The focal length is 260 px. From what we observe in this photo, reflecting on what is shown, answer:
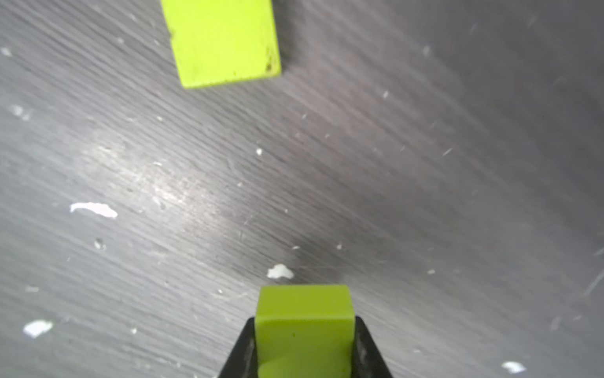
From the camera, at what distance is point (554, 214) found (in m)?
0.110

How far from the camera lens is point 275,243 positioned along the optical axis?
4.33 inches

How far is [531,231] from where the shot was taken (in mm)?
112

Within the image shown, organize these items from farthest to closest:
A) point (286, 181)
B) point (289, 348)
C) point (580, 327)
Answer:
1. point (580, 327)
2. point (286, 181)
3. point (289, 348)

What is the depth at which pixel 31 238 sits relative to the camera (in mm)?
106

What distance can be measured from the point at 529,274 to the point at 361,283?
78mm

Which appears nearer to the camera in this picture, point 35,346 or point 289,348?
point 289,348

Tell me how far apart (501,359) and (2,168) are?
23.0 centimetres

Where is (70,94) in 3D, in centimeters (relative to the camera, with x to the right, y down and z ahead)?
(-7.8, -3.0, 9.0)

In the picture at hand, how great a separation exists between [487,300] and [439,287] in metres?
0.026

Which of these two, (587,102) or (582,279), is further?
(582,279)

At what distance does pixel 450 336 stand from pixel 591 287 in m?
0.069

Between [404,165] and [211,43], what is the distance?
0.077 m

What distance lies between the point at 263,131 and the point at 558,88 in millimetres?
111

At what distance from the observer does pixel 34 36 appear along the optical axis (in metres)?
0.085

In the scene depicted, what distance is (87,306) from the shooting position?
0.116m

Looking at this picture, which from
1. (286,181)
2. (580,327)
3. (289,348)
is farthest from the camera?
(580,327)

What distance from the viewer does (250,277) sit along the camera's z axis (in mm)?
114

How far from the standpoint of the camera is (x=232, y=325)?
0.122 meters

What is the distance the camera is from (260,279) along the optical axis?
0.377ft

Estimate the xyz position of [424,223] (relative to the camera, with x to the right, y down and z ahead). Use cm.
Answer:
(5.1, 1.3, 10.9)

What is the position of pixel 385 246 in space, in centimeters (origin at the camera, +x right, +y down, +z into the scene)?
(3.5, 2.3, 11.2)

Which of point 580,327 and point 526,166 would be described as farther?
point 580,327
